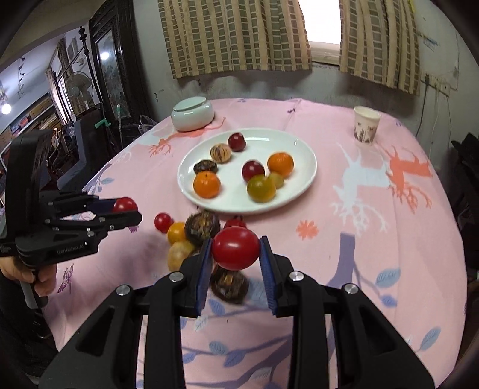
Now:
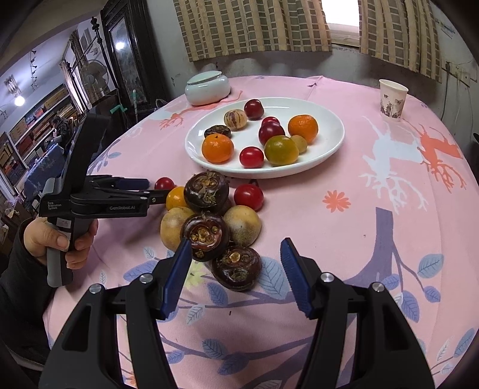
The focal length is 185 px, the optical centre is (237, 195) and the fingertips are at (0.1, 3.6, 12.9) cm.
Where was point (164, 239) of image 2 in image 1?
[171, 267]
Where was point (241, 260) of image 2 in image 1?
[233, 281]
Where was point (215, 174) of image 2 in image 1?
[209, 214]
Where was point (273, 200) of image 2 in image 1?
[255, 231]
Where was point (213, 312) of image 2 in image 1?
[214, 321]
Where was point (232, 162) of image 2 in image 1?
[219, 197]
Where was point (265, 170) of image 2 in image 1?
[248, 208]
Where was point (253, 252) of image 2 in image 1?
[242, 275]
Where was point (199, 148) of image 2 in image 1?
[190, 183]
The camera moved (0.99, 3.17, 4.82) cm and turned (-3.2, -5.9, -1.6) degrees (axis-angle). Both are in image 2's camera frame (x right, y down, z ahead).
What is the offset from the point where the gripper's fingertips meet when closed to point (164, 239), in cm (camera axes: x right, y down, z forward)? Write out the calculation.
In image 1: (171, 267)
Lens distortion: too large to triangulate
Depth by eye: about 16.1 cm
Right of the camera: about -6.9 cm
Down from the camera: about 4.2 cm
Offset = (right, down, depth) - fingertips = (-6.9, 4.2, 16.1) - (0.1, 3.6, 12.9) = (-7.0, 0.6, 3.2) cm
Between the fingers? no
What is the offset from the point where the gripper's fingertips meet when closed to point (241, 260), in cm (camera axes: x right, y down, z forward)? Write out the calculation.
In image 1: (233, 281)
Lens distortion: small
Without the rotation = (233, 281) rotated by (3.2, 5.9, 1.6) degrees = (250, 269)
Disparity in x = 250 - 241 = 9 px, too small to triangulate
Depth by eye: about 14.8 cm
Right of the camera: about 0.3 cm
Down from the camera: about 5.4 cm
Offset = (right, down, depth) - fingertips = (0.3, 5.4, 14.8) - (0.1, 3.6, 12.9) = (0.2, 1.8, 1.9) cm
Between the fingers? no
